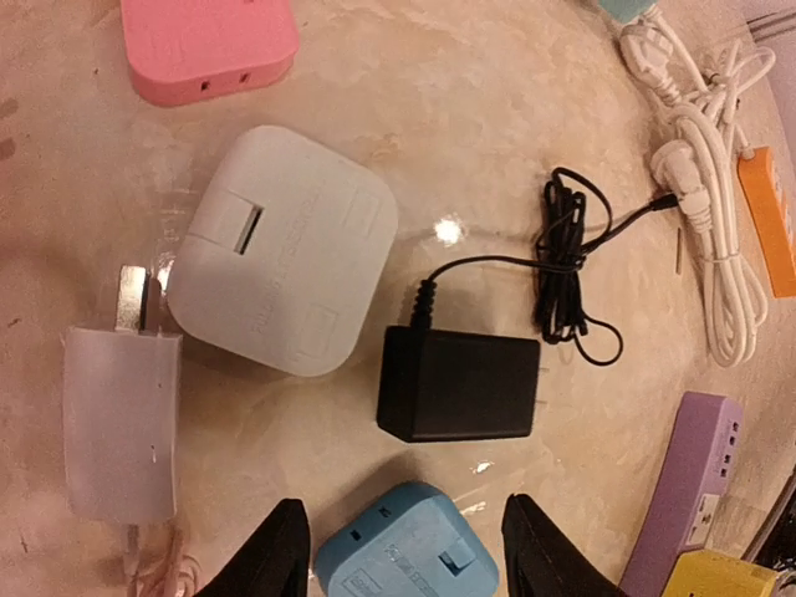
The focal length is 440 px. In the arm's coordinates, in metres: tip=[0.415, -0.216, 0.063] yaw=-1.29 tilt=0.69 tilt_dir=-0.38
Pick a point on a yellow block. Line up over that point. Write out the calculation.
Yellow block: at (703, 572)
Going straight down, the gripper lands at: (337, 463)
Offset right in the image: about 0.183 m
Offset up in the image: about -0.099 m
Image right, in the arm's axes = (cos(yaw), sin(yaw)) = (cos(-1.29), sin(-1.29)) = (0.277, -0.961)
Image up, in the arm's axes = (-sin(yaw), cos(yaw)) = (0.961, 0.277)
Move = offset right * image right + offset up * image up = 0.183 * (0.277, -0.961) + (-0.099) * (0.961, 0.277) = (-0.044, -0.203) m
Target = tip + move = (0.415, -0.216) + (-0.044, -0.203) = (0.371, -0.419) m
Distance to move = sqrt((-0.044)^2 + (-0.203)^2) = 0.208 m
Lined up before moving (within 0.02 m)? 0.208 >= 0.02, so no
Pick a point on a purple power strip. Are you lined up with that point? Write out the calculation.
Purple power strip: at (700, 457)
Going straight down, the gripper lands at: (337, 463)
Offset right in the image: about 0.211 m
Offset up in the image: about -0.040 m
Image right, in the arm's axes = (cos(yaw), sin(yaw)) = (cos(-1.29), sin(-1.29)) = (0.277, -0.961)
Image up, in the arm's axes = (-sin(yaw), cos(yaw)) = (0.961, 0.277)
Move = offset right * image right + offset up * image up = 0.211 * (0.277, -0.961) + (-0.040) * (0.961, 0.277) = (0.020, -0.214) m
Target = tip + move = (0.415, -0.216) + (0.020, -0.214) = (0.435, -0.430) m
Distance to move = sqrt(0.020^2 + (-0.214)^2) = 0.215 m
Lined up (within 0.02 m)? 0.215 >= 0.02, so no
